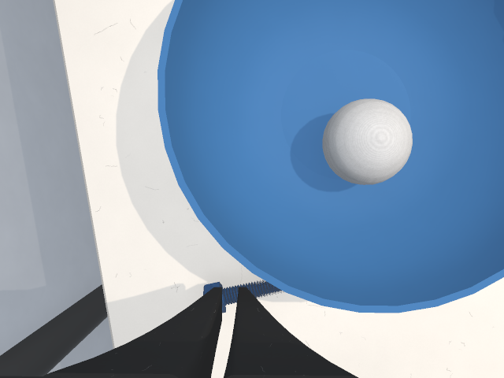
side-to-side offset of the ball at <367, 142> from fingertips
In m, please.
Right by 0.061 meters.
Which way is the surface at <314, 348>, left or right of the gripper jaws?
Right.
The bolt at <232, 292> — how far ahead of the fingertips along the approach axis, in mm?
~30 millimeters.
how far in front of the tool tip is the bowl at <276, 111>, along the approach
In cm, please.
~3.8 centimeters.
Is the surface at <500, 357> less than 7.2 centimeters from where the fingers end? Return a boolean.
False
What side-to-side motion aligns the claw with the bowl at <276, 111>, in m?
Right by 0.024 meters.
